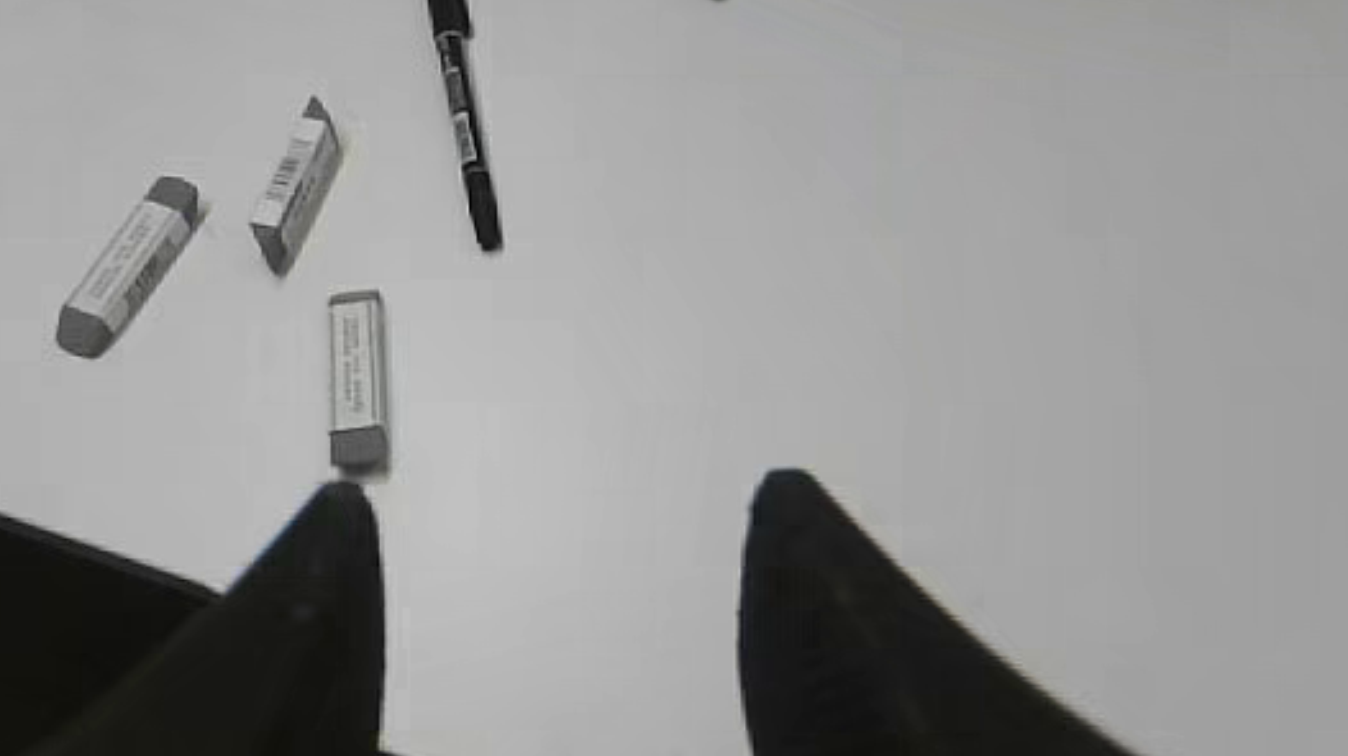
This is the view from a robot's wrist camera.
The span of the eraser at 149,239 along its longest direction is 2.5 inches.
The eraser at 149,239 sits 15.6 inches from the camera.
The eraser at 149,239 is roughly 0.8 inches across.
